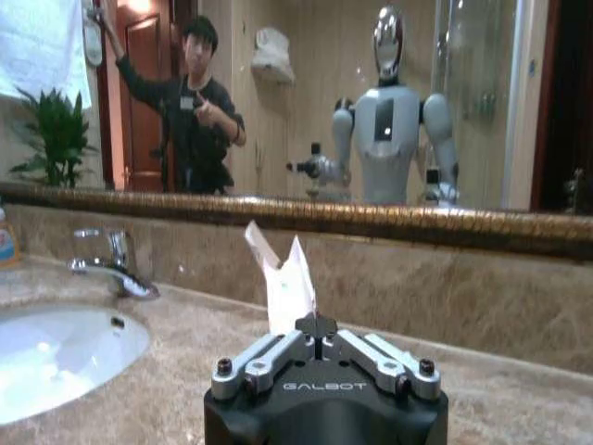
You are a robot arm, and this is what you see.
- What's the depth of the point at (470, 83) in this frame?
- 264 centimeters
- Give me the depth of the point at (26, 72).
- 131 centimeters
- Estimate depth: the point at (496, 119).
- 256 centimeters
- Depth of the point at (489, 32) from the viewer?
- 256 centimeters
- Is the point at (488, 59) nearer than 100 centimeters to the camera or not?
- no
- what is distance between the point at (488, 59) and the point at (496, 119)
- 39 centimeters
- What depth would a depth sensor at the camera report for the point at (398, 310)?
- 54 centimeters
